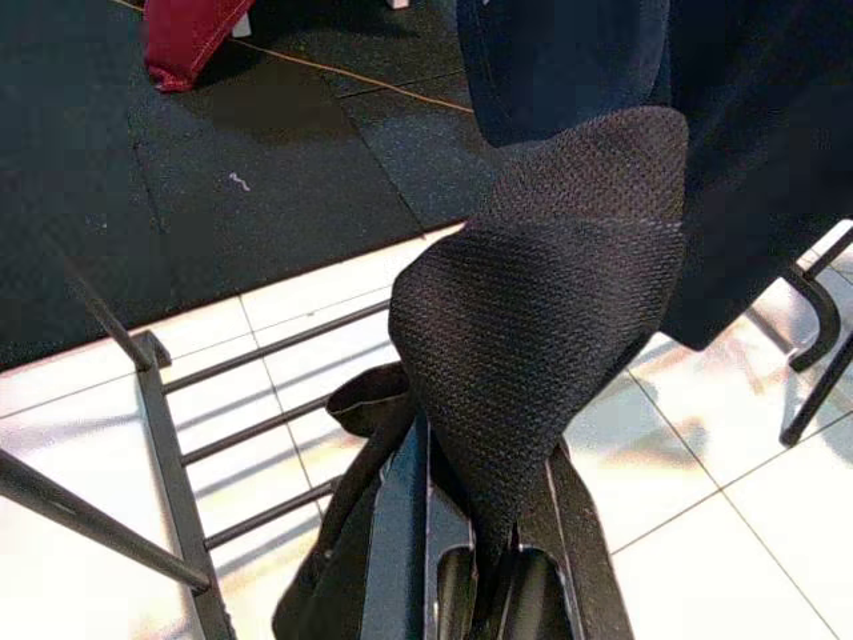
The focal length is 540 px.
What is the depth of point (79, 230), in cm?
93.2
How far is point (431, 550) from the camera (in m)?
0.064
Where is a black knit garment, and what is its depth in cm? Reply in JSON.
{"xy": [523, 312], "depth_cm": 7.3}
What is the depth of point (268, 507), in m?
0.703
